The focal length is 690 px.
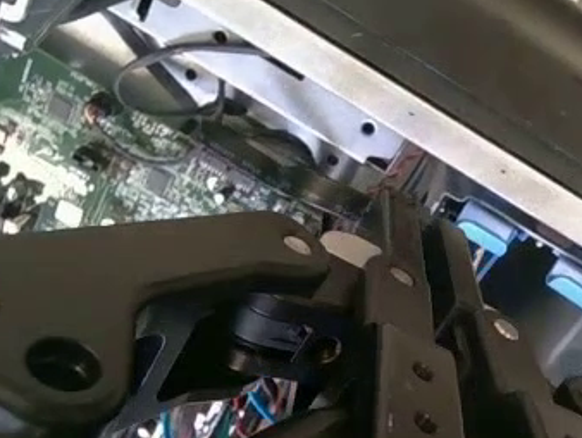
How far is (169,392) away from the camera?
4.01 inches

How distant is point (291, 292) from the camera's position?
0.368ft

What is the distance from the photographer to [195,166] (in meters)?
0.364

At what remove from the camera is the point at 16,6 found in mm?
202

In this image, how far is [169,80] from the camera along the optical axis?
35.9cm

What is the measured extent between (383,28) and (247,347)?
9.3 cm

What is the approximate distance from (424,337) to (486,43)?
0.086 metres

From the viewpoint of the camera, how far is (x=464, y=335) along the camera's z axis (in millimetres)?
127

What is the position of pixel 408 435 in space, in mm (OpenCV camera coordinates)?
(14, 26, 79)

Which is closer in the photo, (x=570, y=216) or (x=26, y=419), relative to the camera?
(x=26, y=419)

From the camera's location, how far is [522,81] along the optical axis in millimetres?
164

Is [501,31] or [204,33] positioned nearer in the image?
[501,31]

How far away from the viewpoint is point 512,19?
0.531 feet

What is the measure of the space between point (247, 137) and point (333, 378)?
256 mm

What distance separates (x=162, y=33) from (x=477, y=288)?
16.8cm

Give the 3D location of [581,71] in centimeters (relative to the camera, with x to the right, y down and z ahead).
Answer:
(7.1, -3.6, 16.1)

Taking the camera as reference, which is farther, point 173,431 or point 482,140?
point 173,431

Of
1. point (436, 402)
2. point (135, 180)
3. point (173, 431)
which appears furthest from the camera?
point (135, 180)

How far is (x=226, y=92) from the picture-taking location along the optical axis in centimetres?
35.1

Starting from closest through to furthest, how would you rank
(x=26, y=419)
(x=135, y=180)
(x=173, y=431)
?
(x=26, y=419), (x=173, y=431), (x=135, y=180)

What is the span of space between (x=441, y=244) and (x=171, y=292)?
80 millimetres

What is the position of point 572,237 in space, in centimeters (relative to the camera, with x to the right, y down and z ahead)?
(7.6, 0.5, 17.5)
